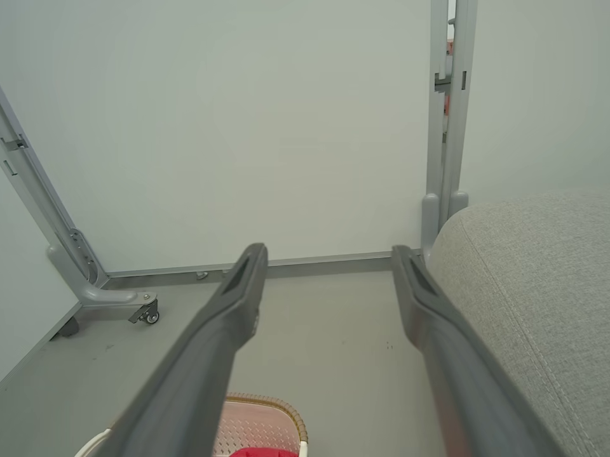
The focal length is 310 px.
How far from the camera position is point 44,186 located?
77.4cm

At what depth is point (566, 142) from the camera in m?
0.616

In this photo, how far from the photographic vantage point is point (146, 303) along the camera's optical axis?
79.3cm

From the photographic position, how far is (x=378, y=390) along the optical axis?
560mm

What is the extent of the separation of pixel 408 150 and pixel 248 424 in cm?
59.2

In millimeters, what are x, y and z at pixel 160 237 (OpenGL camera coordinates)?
(-383, -23, -841)

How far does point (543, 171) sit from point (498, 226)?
41.0cm

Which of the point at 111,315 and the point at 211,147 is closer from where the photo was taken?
the point at 211,147

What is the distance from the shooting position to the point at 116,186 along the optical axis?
776mm

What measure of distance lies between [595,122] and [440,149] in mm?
311

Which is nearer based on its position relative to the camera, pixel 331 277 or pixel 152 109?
pixel 152 109

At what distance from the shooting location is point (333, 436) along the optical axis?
50.6 cm

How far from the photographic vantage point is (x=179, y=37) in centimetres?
60.1

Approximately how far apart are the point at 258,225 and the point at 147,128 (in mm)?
332

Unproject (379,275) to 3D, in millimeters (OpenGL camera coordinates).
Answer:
(201, -127, -828)

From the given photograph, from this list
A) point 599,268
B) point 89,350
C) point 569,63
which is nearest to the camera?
point 599,268

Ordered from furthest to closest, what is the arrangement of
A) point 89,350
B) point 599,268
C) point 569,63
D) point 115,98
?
point 89,350
point 115,98
point 569,63
point 599,268

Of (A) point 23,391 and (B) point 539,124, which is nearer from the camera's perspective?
(B) point 539,124

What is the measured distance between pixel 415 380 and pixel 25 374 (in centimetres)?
89.0

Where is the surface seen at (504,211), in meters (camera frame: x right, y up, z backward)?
(0.269, 0.023, -0.403)

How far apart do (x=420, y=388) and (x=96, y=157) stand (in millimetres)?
859

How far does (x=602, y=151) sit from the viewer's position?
2.012ft

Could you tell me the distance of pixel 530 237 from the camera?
1.114ft
